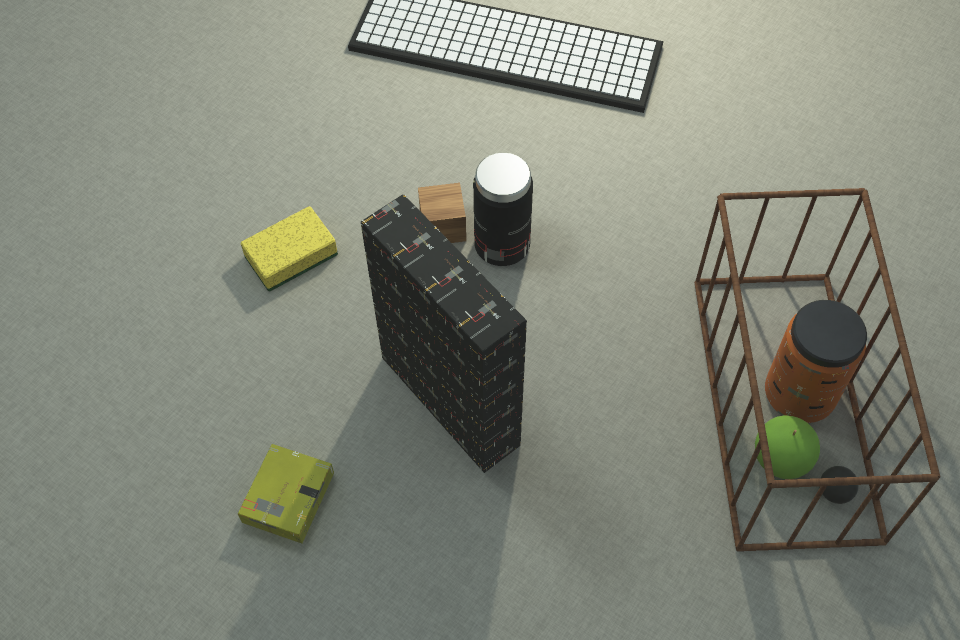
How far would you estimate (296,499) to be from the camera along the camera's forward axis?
135.2cm

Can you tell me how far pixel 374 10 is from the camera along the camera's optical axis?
1.75 meters

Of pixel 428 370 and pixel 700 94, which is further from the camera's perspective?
pixel 700 94

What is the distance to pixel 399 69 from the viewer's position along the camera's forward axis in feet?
5.64

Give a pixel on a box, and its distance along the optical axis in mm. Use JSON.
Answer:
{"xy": [446, 331], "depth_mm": 1204}

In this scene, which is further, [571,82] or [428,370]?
[571,82]

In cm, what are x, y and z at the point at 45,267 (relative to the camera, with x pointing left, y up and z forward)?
(56.0, 6.8, 154.9)

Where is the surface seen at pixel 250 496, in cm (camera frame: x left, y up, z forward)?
(25.8, -19.9, 135.4)

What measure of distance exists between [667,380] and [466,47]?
0.58 meters

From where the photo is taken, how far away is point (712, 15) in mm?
1767

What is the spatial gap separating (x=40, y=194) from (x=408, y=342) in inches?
23.88

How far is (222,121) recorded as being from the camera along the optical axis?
1671 mm

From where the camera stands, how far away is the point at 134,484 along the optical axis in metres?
1.39

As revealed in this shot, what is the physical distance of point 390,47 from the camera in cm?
171.8

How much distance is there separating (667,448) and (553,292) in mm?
251

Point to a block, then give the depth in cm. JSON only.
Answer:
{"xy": [444, 209], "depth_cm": 152.4}

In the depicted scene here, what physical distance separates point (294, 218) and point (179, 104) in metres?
0.29

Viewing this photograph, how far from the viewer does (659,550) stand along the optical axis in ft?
4.42
